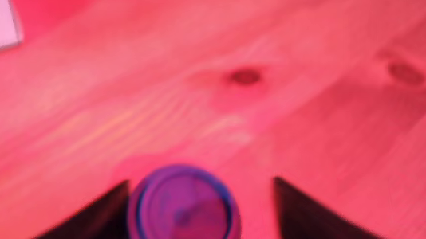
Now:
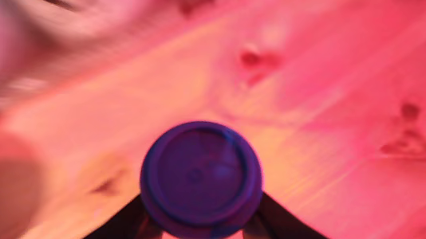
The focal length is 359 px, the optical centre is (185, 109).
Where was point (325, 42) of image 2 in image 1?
[53, 154]
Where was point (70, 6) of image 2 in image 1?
out of view
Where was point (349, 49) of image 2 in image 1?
[100, 167]
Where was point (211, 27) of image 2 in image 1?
out of view
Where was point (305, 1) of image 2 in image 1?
[26, 82]
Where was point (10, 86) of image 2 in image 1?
out of view
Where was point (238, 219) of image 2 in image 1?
on the gripper
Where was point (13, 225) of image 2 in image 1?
out of view
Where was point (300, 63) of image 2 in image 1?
out of view
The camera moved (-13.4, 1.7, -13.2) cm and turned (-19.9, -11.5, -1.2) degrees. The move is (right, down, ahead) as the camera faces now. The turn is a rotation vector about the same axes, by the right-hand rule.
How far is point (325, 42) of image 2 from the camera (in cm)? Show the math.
Match in image 1: (53, 154)
Lens distortion: small
With the camera's turn undone = (53, 154) rotated by (19.9, 11.5, 1.2) degrees = (130, 26)
Shift in x = 130 - 325 = -195 px
Pixels from centre = 130 - 185 = -55 px
Depth = (focal length * move right - pixels from centre * move ahead) / shift = (359 * (-13.4) - (-55) * (-13.2)) / (-195) = (-4810.6 - 726) / (-195) = -5536.6 / (-195) = 28.4 cm
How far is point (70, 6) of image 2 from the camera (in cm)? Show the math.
Match in image 1: out of view, so can't triangulate
Depth ≈ 18.4 cm
